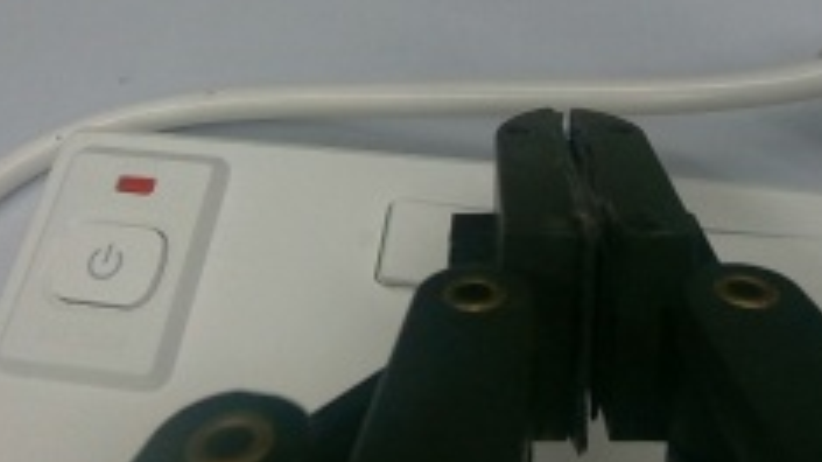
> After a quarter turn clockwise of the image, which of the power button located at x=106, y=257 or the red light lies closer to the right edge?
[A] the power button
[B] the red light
B
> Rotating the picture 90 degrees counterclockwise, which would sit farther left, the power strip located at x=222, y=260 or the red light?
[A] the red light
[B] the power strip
A
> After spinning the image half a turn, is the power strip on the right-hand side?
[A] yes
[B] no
A
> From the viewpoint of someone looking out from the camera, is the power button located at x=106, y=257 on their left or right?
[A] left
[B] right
A
